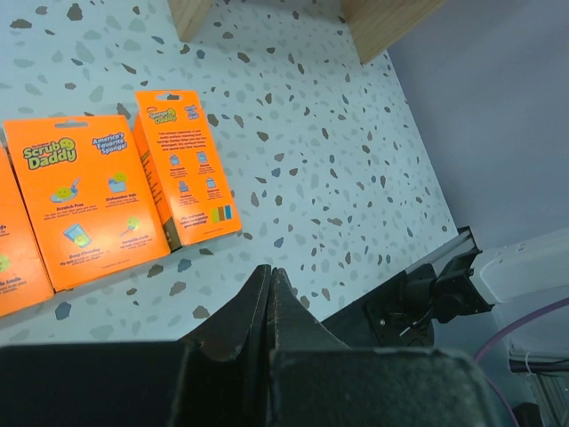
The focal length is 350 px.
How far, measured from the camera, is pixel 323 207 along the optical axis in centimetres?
53.8

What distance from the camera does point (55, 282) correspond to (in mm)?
281

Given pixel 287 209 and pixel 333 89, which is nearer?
pixel 287 209

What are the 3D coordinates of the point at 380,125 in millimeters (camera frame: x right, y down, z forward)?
(180, -179, 683)

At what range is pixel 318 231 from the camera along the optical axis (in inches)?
20.49

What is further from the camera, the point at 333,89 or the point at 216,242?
the point at 333,89

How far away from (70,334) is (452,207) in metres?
0.75

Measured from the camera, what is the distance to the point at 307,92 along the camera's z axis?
58.3cm

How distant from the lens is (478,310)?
463mm

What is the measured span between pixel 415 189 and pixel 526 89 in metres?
0.26

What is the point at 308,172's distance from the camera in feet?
1.77

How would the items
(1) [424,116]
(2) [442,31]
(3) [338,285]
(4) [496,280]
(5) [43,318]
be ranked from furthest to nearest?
1. (1) [424,116]
2. (2) [442,31]
3. (3) [338,285]
4. (4) [496,280]
5. (5) [43,318]

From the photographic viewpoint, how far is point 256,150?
0.49 meters

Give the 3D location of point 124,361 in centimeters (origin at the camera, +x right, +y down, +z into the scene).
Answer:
(-1.6, 1.4, 3.2)

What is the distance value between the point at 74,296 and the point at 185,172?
157 millimetres

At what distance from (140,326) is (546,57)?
0.76 metres

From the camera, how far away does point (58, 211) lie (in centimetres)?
29.5

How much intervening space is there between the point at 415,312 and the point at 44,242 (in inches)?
19.54

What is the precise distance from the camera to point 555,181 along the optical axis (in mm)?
633

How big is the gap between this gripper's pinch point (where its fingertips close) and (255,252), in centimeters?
30.4

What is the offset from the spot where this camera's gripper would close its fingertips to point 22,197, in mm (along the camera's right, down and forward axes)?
(-215, -41, 137)

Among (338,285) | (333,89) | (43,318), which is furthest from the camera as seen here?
(333,89)

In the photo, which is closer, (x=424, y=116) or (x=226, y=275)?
(x=226, y=275)

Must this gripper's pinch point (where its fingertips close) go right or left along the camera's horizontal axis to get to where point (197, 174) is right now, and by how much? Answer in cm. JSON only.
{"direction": "left", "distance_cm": 8.6}

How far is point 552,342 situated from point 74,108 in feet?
2.98

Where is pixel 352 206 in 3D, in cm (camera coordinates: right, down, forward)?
(10.4, -1.6, 57.7)

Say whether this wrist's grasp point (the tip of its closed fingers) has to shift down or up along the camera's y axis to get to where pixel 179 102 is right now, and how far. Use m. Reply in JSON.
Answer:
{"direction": "up", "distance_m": 0.143}
